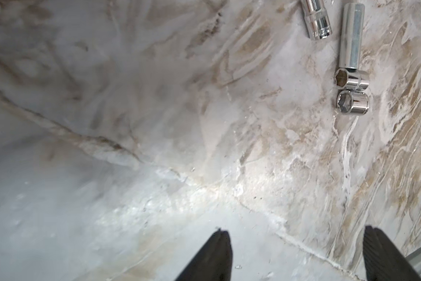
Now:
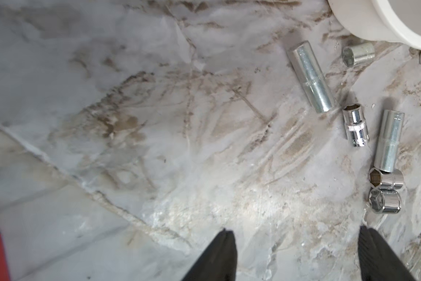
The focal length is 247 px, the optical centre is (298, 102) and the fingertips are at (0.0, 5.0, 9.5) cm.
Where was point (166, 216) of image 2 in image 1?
[101, 122]
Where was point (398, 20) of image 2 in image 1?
out of view
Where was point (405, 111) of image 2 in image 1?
[364, 12]
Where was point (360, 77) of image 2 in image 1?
out of view
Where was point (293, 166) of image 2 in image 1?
[253, 65]
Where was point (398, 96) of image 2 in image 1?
out of view
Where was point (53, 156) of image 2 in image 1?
out of view
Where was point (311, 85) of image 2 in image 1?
out of view
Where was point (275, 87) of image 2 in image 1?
out of view
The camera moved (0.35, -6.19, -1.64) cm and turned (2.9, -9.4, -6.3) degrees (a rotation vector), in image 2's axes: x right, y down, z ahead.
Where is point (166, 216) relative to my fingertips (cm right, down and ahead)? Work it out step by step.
Same point in image 1: (101, 122)
Lens distortion: small
Without the rotation = (101, 122) rotated by (-2.9, 9.4, 6.3) degrees = (158, 114)
Disparity in y = 114 - 216 = -102 px
Pixels from centre = 114 - 102 = 12 px
Depth = (focal length * move down - pixels from centre * move ahead) / disparity = (247 * (-6.19) - 12 * (-1.64)) / (-102) = (-1528.93 - (-19.68)) / (-102) = -1509.25 / (-102) = 14.8 cm
Right of the camera ~ -7.9 cm
Down from the camera ~ 6.4 cm
From the fingertips = (right, down, depth) - fingertips = (-7.9, 6.4, 14.8) - (0.0, 5.0, 9.5) = (-7.9, 1.4, 5.3) cm
Between the fingers? no
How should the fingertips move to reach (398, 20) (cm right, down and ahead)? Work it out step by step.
Same point in image 1: out of view, so can't triangulate
Estimated depth ~ 12.4 cm
Right of the camera ~ 5.0 cm
Down from the camera ~ -3.8 cm
From the fingertips = (right, down, depth) - fingertips = (5.0, -3.8, 12.4) - (0.0, 5.0, 9.5) = (5.0, -8.8, 2.9) cm
Between the fingers? no
